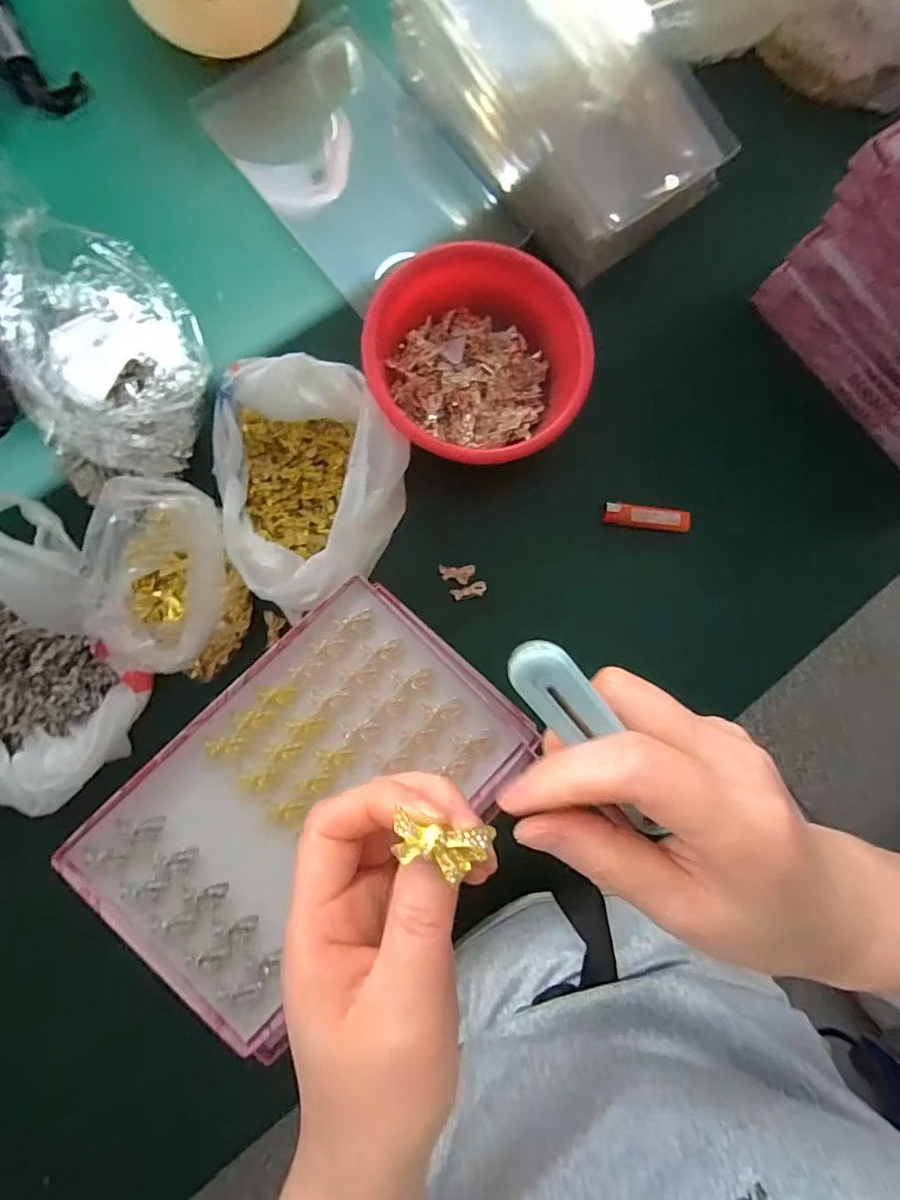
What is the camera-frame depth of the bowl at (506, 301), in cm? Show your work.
Edge pixels: (360, 353), (594, 353)
Actual size across the view ≈ 21.0 cm
Size in the image = 594 - 360 = 234 px
Focal length ≈ 550 px
Distance = focal length · actual size / size in the image = 550 · 21.0 / 234 = 49.4 cm
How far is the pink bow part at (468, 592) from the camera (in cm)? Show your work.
Edge pixels: (451, 596), (487, 585)
Actual size across the view ≈ 3.4 cm
Size in the image = √((487 - 451)² + (596 - 585)²) = 38 px
Distance = focal length · actual size / size in the image = 550 · 3.4 / 38 = 49.2 cm
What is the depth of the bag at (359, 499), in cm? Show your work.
Edge pixels: (295, 353), (295, 623)
Actual size across the view ≈ 23.2 cm
Size in the image = 623 - 353 = 270 px
Distance = focal length · actual size / size in the image = 550 · 23.2 / 270 = 47.3 cm
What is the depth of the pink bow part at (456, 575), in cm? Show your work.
Edge pixels: (439, 574), (475, 573)
Actual size across the view ≈ 3.4 cm
Size in the image = √((475 - 439)² + (574 - 573)²) = 36 px
Distance = focal length · actual size / size in the image = 550 · 3.4 / 36 = 51.9 cm
